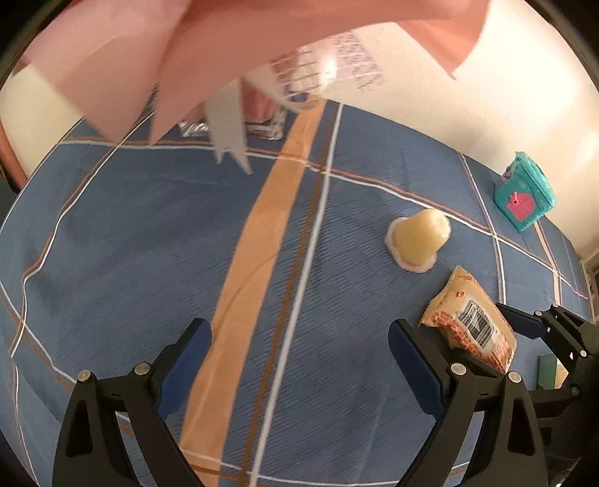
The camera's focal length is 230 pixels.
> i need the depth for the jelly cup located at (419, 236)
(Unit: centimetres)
14.1
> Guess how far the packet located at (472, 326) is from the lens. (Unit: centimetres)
10.9
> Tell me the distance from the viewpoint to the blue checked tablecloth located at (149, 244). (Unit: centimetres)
13.4
